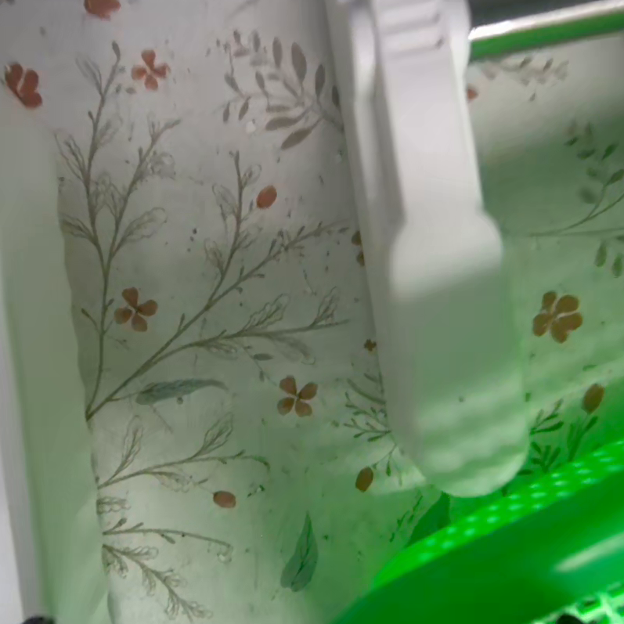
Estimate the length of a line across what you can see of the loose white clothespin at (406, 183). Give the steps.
Physical size ≈ 3.3 cm
Opposite edges: (355, 191), (479, 172)
Apparent size = sqrt((479 - 355)^2 + (191 - 172)^2) = 125 px
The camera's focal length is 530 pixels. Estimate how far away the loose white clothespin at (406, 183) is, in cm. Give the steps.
Depth = focal length * physical size / apparent size = 530 * 3.3 / 125 = 14.0 cm
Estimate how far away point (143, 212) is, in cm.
17.8
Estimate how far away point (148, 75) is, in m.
0.176
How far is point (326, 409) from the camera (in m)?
0.181
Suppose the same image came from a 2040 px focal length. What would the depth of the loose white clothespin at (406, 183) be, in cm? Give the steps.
Depth = focal length * physical size / apparent size = 2040 * 3.3 / 125 = 53.9 cm
